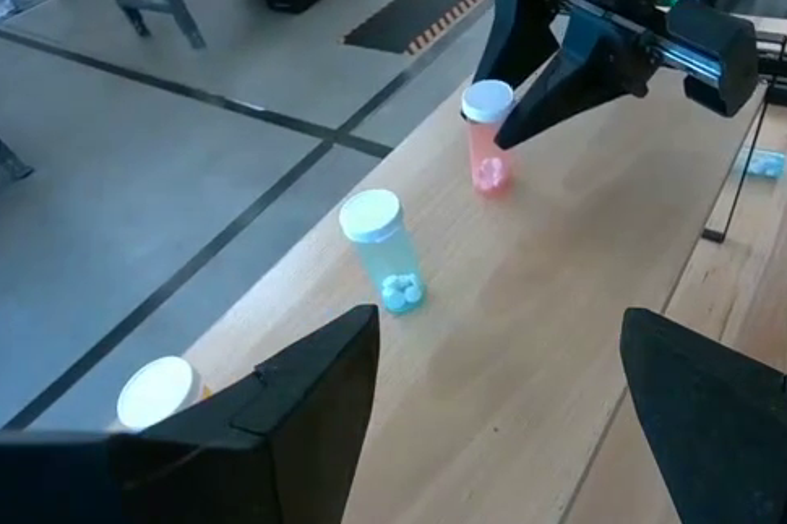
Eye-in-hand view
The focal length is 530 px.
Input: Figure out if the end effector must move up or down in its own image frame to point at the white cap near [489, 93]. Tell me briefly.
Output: It has to go up to point at the white cap near [489, 93].
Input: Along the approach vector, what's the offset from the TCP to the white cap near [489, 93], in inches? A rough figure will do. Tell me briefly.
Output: Around 8 in to go.
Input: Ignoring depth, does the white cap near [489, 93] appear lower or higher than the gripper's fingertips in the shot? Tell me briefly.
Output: The white cap near [489, 93] is higher in the shot.
